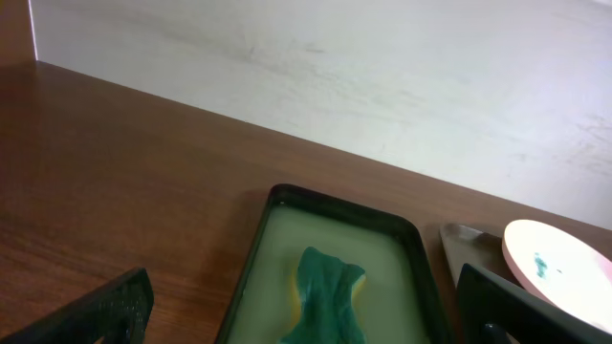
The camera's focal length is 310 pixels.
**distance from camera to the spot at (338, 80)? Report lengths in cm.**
58.7 cm

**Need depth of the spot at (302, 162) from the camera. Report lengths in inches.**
21.1 in

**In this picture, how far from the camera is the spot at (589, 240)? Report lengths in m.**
0.607 m

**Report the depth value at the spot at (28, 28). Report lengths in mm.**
582 mm

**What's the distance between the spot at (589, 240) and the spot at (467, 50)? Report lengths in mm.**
450 mm

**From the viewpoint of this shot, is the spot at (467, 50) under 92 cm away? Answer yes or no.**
Yes

